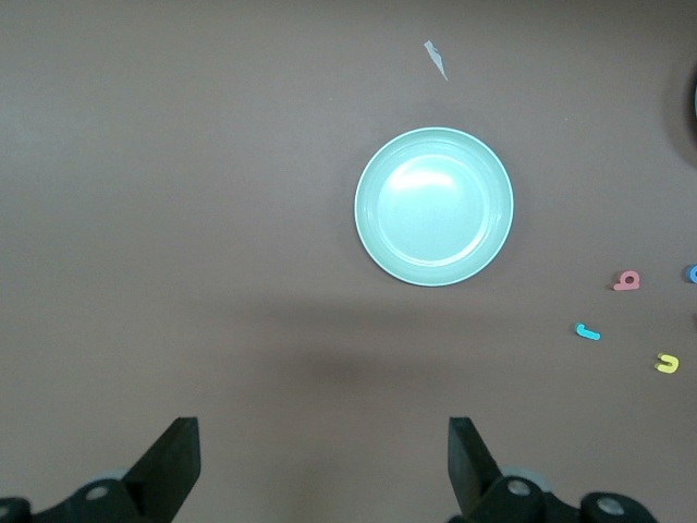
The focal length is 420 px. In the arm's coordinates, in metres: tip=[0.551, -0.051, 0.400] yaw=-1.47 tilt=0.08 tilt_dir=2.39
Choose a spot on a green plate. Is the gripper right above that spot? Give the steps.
Green plate: at (432, 206)
Spot straight below the gripper: (363, 269)
Error right in the image ≈ 0.091 m
Error up in the image ≈ 0.081 m
Image right, in the arm's axes = (cos(yaw), sin(yaw)) = (cos(-1.47), sin(-1.47)) = (0.101, -0.995)
Image up, in the arm's axes = (-sin(yaw), cos(yaw)) = (0.995, 0.101)
Move = error right · image right + error up · image up = 0.091 · (0.101, -0.995) + 0.081 · (0.995, 0.101) = (0.090, -0.082) m
Goal = tip + move = (0.551, -0.051) + (0.090, -0.082) = (0.641, -0.133) m
Length of the move = √(0.090² + (-0.082)²) = 0.122 m
Lined up (within 0.02 m)? 0.122 ≥ 0.02, so no
